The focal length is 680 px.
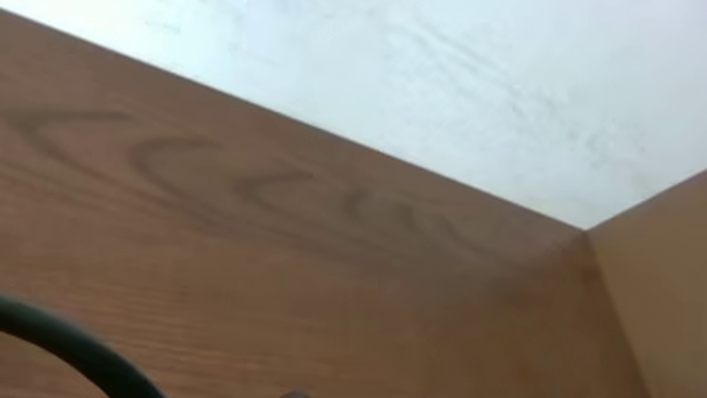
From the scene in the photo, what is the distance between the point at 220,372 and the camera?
1.551 ft

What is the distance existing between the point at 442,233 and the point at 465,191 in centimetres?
10.7

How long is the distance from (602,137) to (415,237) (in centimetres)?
28.3

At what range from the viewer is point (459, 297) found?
2.481 feet

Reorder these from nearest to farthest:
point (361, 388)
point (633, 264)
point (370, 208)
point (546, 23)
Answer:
1. point (361, 388)
2. point (546, 23)
3. point (370, 208)
4. point (633, 264)

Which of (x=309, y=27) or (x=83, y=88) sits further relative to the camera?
(x=309, y=27)

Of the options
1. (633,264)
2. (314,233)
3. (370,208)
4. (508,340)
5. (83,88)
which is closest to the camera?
(83,88)

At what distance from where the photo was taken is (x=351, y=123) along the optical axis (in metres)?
0.726

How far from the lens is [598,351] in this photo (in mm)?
938

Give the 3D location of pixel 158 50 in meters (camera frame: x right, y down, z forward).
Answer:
(-0.166, -0.126, 0.567)

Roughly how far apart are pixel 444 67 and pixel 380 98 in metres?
0.068

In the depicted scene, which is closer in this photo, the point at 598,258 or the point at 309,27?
the point at 309,27

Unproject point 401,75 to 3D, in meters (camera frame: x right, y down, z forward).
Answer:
(0.043, -0.118, 0.680)

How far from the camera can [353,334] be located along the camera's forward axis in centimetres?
60.0

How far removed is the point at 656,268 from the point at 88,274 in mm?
852

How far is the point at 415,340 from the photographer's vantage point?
661 mm

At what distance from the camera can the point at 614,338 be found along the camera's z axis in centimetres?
99.9

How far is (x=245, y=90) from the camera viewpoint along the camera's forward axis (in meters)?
0.639

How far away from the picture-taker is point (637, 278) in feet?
3.428

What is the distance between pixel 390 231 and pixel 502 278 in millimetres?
200

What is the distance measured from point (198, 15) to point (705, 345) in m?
0.801

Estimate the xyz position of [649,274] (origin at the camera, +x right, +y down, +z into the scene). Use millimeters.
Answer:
(421, 112, 1035)

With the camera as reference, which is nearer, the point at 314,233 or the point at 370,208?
the point at 314,233
